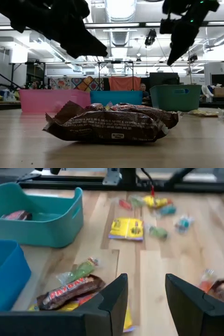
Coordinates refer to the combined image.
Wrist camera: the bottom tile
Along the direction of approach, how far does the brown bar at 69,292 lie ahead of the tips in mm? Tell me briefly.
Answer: 97 mm or so.
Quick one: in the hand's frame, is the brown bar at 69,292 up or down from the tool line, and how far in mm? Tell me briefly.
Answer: A correction of 77 mm down.
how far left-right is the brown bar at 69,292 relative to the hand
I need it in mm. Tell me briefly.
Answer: About 107 mm to the left.
